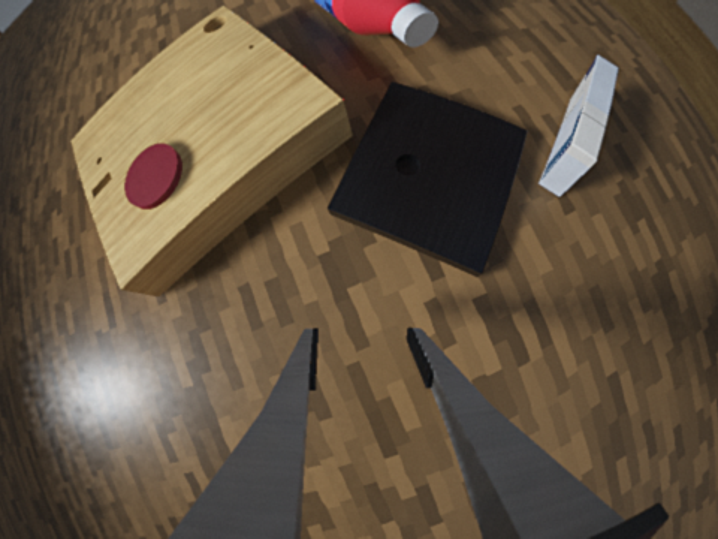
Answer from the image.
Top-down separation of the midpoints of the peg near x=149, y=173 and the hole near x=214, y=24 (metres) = 0.140m
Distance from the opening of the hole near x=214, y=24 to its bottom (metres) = 0.010m
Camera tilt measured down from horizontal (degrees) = 78 deg
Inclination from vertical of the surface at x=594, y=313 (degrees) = 90 deg
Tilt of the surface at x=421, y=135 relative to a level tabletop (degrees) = 0 deg
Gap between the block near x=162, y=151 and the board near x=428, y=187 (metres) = 0.011m
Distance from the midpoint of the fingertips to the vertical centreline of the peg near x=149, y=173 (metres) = 0.161m
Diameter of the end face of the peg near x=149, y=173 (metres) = 0.044m
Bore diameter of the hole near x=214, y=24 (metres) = 0.021m
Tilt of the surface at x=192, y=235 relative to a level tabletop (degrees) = 90 deg
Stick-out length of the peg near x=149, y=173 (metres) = 0.006m
